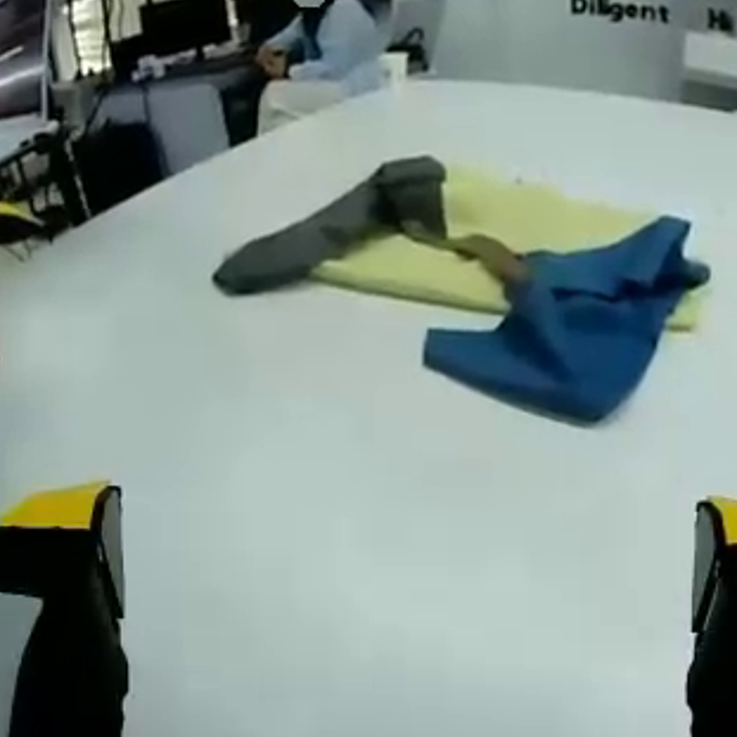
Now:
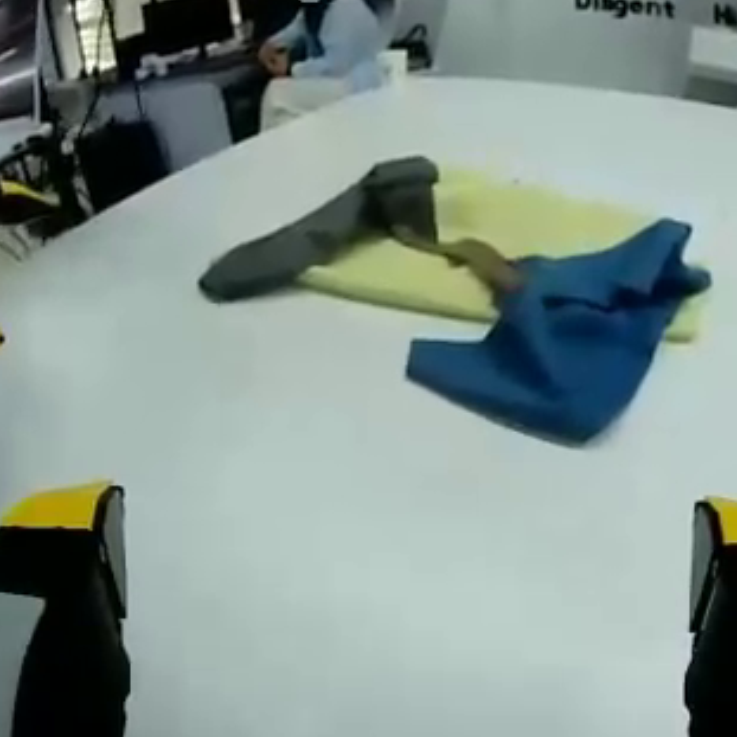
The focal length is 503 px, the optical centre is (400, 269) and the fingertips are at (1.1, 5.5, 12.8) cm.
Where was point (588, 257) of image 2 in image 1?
[593, 251]
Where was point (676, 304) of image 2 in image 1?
[677, 295]
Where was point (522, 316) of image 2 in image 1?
[532, 306]
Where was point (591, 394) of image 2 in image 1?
[599, 378]
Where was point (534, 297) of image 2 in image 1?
[543, 289]
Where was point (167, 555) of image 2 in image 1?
[168, 550]
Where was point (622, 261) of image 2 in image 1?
[625, 256]
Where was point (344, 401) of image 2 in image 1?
[353, 394]
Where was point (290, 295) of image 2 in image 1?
[304, 288]
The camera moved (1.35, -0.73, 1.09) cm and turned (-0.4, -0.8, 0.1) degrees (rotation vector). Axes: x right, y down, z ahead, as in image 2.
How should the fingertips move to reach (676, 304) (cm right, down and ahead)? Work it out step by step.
In image 1: (677, 295)
Lens distortion: noticeable, but triangulation still works here
Without the rotation = (677, 295) rotated by (0.4, 0.8, -0.1) degrees = (686, 291)
Disparity in y = 291 - 304 = -13 px
Pixels from centre = 291 - 269 = 22 px
Depth = (focal length × move down - pixels from centre × move ahead) / disparity = (503 × (-0.73) - 22 × 1.09) / (-13) = (-367.19 - 23.98) / (-13) = -391.17 / (-13) = 30.1 cm
Right of the camera ≈ 18.6 cm
Down from the camera ≈ 2.3 cm
From the fingertips = (right, down, depth) - fingertips = (18.6, 2.3, 30.1) - (1.1, 5.5, 12.8) = (17.5, -3.2, 17.3) cm
Would closing now pinch that exact spot? no
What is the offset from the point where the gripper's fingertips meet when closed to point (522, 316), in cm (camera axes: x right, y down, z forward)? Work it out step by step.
In image 1: (532, 306)
Lens distortion: small
Without the rotation = (532, 306) rotated by (0.4, 0.8, -0.1) degrees = (540, 302)
Disparity in x = 540 - 522 = 18 px
Pixels from centre = 540 - 400 = 140 px
Depth = (focal length × move right - pixels from centre × move ahead) / disparity = (503 × 1.35 - 140 × 1.09) / 18 = (679.05 - 152.6) / 18 = 526.45 / 18 = 29.2 cm
Right of the camera ≈ 7.3 cm
Down from the camera ≈ 2.8 cm
From the fingertips = (right, down, depth) - fingertips = (7.3, 2.8, 29.2) - (1.1, 5.5, 12.8) = (6.2, -2.7, 16.4) cm
Would closing now pinch that exact spot? no
